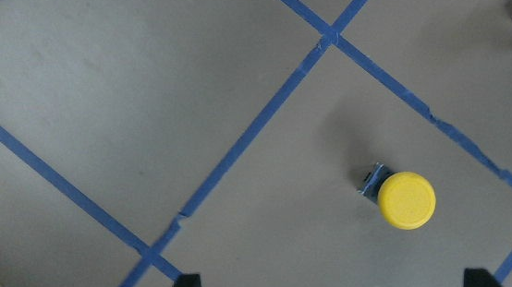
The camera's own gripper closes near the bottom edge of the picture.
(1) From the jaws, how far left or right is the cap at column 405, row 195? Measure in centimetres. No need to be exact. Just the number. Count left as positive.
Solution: -6
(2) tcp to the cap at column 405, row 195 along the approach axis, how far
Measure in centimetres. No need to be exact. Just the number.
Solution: 13
